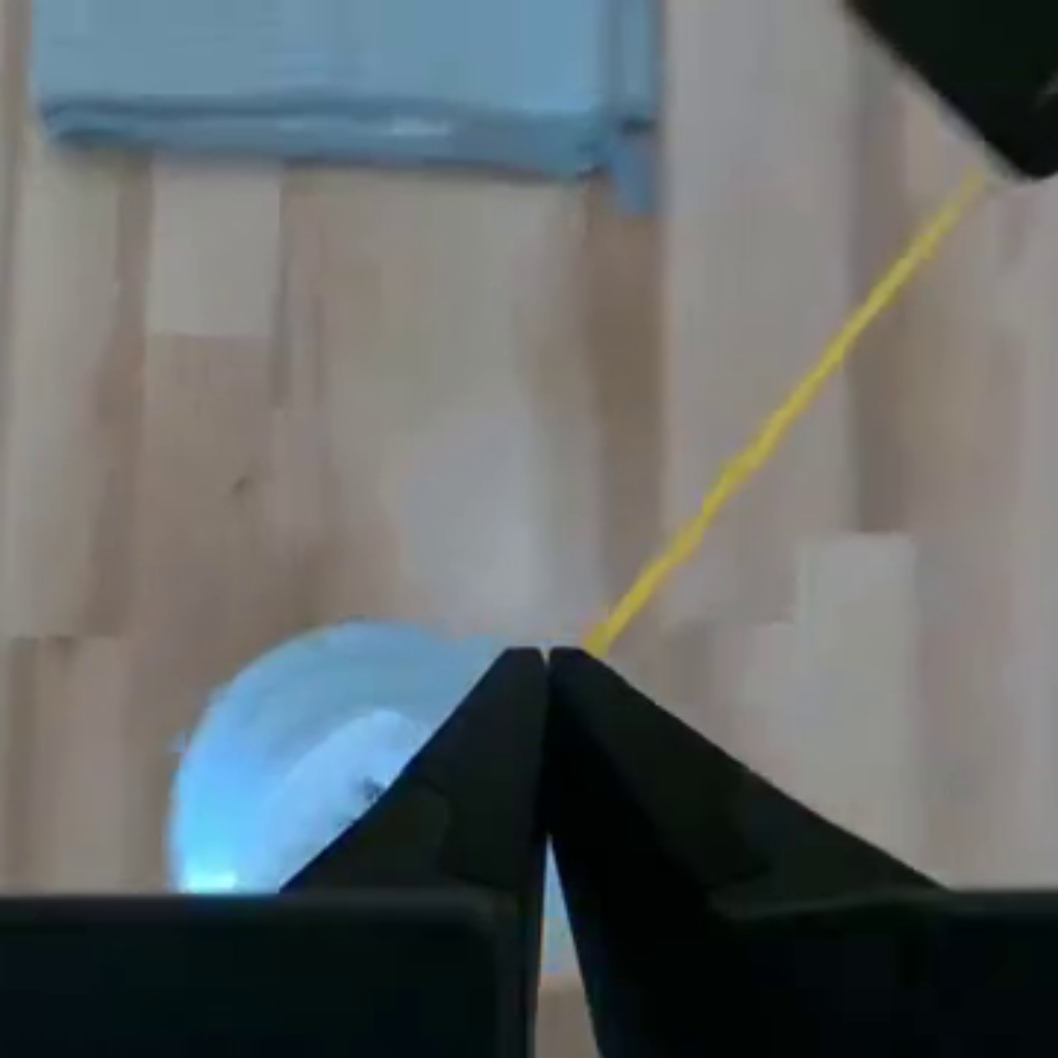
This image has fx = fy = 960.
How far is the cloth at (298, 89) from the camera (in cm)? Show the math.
Real size ~ 21.5 cm
Endpoints: (33, 89), (659, 89)
Size in pixels = 659 - 33 = 626 px
Distance = focal length * real size / size in pixels = 960 * 21.5 / 626 = 33.0 cm
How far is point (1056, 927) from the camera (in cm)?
3.5
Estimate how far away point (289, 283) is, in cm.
32.7
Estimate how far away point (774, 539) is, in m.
0.33
